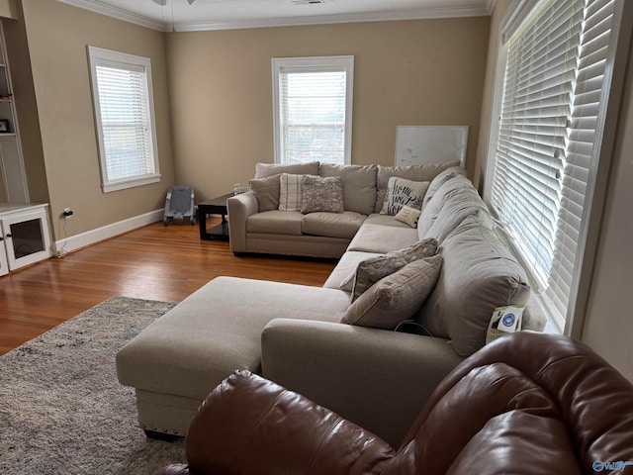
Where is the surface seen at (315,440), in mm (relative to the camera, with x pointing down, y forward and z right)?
(538, 1165, -4)

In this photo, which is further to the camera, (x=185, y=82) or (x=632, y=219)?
(x=185, y=82)

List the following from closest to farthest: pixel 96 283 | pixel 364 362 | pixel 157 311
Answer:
1. pixel 364 362
2. pixel 157 311
3. pixel 96 283

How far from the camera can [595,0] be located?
1.42 meters

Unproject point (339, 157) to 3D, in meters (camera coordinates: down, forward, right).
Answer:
(-1.01, 5.59, 0.29)

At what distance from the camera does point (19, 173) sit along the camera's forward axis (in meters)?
4.24

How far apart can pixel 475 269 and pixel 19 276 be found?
12.8 ft

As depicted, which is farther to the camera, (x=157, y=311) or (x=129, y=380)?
(x=157, y=311)

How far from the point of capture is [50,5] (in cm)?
412

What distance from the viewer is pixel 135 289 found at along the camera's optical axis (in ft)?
11.7

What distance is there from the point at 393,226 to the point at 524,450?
334 cm

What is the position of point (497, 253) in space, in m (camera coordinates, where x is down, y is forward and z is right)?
(0.06, 1.65, 0.68)

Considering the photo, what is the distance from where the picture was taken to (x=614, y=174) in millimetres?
1139

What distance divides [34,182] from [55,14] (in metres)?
1.61

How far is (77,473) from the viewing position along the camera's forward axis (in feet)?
5.53

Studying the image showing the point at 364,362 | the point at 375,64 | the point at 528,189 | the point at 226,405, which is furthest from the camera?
the point at 375,64

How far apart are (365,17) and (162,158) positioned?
313 centimetres

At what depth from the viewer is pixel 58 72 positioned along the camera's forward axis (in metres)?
4.27

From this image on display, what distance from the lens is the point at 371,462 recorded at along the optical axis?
111 centimetres

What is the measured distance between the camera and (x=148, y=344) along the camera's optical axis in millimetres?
1784

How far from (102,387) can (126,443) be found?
49 cm

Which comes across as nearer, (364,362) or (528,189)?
(364,362)

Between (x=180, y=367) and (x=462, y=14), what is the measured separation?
4.76 m
